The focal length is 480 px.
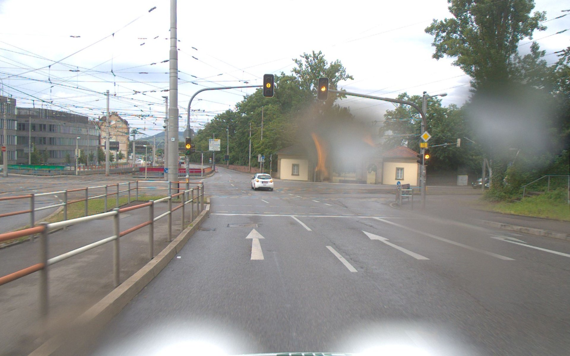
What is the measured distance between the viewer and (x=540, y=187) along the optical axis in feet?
92.9

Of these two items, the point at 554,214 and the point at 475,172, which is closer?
the point at 554,214

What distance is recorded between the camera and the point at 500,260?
31.1 feet

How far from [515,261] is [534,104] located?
25.5m

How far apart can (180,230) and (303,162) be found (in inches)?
2532

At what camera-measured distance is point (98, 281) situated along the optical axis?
6.81m

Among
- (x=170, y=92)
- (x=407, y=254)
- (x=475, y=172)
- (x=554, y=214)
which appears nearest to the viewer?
(x=407, y=254)

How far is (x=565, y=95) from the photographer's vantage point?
3052 centimetres

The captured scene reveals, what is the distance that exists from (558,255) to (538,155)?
880 inches

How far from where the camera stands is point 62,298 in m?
5.70

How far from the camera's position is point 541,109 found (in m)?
31.6

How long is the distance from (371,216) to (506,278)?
1282 cm

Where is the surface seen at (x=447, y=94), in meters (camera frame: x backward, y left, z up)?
(-44.01, -14.51, 7.05)

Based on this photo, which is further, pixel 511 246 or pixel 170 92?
pixel 170 92

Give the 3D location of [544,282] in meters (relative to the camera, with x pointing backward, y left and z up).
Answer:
(-7.45, -3.96, -1.60)

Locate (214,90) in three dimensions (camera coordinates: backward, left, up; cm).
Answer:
(-2340, 367, 392)

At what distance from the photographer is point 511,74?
26747mm

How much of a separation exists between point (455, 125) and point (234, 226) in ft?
207

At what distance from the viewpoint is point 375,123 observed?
51.6m

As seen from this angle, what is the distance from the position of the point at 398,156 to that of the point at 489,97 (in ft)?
145

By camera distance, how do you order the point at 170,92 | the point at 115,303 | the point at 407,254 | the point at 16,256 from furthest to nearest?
the point at 170,92 → the point at 407,254 → the point at 16,256 → the point at 115,303

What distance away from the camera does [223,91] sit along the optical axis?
23.5 metres

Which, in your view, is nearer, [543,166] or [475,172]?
[543,166]
